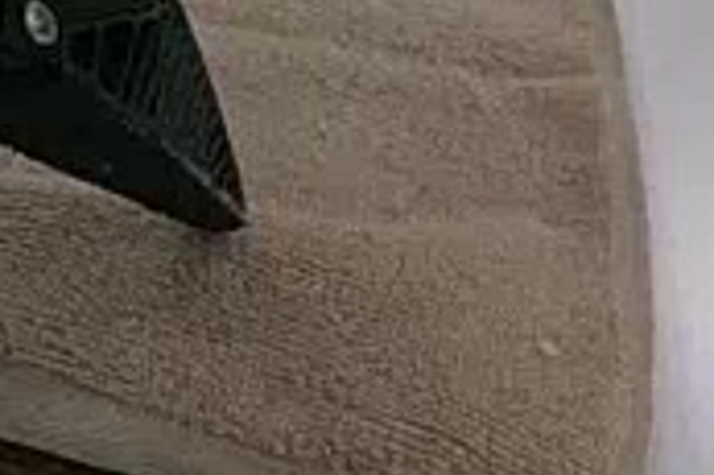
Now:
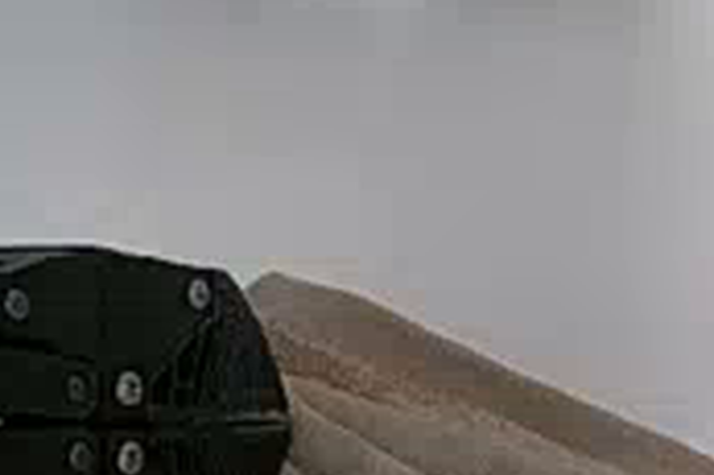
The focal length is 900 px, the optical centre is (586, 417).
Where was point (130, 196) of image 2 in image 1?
out of view
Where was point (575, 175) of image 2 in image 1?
out of view
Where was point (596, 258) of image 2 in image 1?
out of view
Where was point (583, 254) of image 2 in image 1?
out of view
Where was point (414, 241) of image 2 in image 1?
out of view
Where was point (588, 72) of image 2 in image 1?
out of view
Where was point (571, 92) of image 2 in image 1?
out of view
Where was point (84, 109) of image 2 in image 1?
out of view
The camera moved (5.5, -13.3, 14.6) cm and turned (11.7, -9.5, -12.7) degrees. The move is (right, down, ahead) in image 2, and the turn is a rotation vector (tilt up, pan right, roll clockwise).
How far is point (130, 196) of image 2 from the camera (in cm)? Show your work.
In image 1: out of view, so can't triangulate
Depth by eye ~ 28.6 cm
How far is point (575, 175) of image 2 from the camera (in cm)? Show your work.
In image 1: out of view, so can't triangulate
Depth by eye ~ 37.2 cm
